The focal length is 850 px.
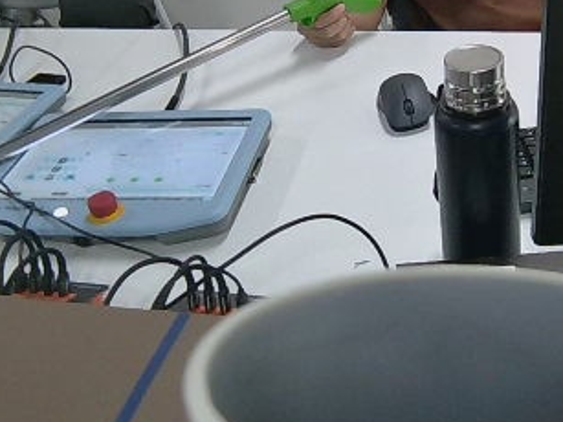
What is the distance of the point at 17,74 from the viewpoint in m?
1.28

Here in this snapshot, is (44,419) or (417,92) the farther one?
(417,92)

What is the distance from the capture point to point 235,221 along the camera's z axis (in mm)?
914

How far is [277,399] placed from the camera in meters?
0.15

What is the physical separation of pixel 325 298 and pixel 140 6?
1411 millimetres

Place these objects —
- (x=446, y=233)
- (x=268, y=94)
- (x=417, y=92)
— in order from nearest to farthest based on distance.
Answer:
(x=446, y=233)
(x=417, y=92)
(x=268, y=94)

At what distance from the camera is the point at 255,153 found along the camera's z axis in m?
0.96

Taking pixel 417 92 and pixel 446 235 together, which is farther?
pixel 417 92

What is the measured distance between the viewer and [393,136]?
999 millimetres

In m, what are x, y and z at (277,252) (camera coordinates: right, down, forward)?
(-0.003, 0.041, 0.862)

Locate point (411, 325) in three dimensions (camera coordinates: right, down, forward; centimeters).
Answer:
(2.4, 2.1, 15.7)

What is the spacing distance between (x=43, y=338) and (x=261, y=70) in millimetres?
614

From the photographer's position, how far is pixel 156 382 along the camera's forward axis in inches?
23.90

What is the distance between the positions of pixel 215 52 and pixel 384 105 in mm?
235

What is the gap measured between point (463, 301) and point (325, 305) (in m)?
0.03

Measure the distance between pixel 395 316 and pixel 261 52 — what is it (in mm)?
1108

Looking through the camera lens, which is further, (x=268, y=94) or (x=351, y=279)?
(x=268, y=94)

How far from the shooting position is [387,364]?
0.16 meters

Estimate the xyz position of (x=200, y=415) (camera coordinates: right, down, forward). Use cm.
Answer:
(-1.0, 2.7, 11.9)

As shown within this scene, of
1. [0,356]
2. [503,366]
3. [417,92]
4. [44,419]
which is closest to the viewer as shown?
[503,366]

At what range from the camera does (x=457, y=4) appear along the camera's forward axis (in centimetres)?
141.3

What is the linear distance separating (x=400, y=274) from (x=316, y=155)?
83.9 centimetres

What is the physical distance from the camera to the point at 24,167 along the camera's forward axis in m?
1.01
